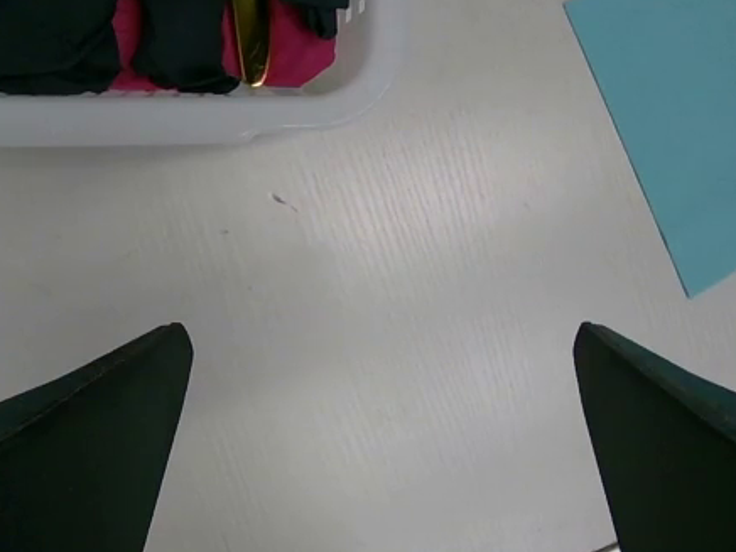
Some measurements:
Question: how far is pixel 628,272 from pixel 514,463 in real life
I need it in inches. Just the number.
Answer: 5.4

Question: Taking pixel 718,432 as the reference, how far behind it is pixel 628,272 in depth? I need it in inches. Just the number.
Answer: 12.6

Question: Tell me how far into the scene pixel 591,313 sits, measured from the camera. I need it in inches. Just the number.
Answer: 15.9

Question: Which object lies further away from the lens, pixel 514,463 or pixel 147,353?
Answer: pixel 514,463

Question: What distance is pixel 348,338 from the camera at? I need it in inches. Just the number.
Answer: 14.7

